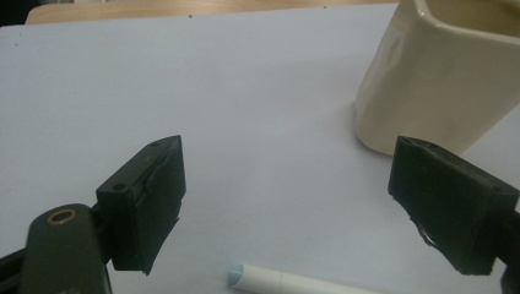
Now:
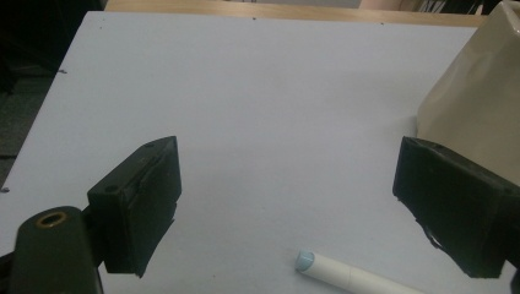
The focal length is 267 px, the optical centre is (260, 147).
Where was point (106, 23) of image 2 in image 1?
[22, 39]
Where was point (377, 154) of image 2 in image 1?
[316, 147]
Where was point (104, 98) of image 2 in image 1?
[20, 124]
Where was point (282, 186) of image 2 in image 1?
[216, 195]
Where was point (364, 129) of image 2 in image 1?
[304, 121]
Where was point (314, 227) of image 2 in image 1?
[249, 234]
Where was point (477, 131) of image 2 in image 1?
[403, 114]
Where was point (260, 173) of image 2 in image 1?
[193, 184]
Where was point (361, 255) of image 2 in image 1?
[297, 257]
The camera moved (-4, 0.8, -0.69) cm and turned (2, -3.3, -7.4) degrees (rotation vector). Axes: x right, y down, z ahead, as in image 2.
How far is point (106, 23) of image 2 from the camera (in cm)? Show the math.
Same point in image 1: (22, 39)
Lens distortion: small
Without the rotation = (22, 39) rotated by (-2, 3.3, 7.4) degrees = (65, 27)
Parallax in x = 65 - 106 = -41 px
Pixels from centre = 65 - 260 = -195 px
Depth = (focal length * move right - pixels from centre * move ahead) / parallax = (267 * (-4) - (-195) * (-0.69)) / (-41) = (-1068 - 134.55) / (-41) = -1202.55 / (-41) = 29.3 cm
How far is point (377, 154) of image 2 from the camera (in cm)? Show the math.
Same point in image 1: (316, 147)
Lens distortion: small
Without the rotation = (316, 147) rotated by (-2, 3.3, 7.4) degrees = (331, 165)
Parallax in x = 331 - 377 = -46 px
Pixels from centre = 331 - 260 = 71 px
Depth = (focal length * move right - pixels from centre * move ahead) / parallax = (267 * (-4) - 71 * (-0.69)) / (-46) = (-1068 - (-48.99)) / (-46) = -1019.01 / (-46) = 22.2 cm
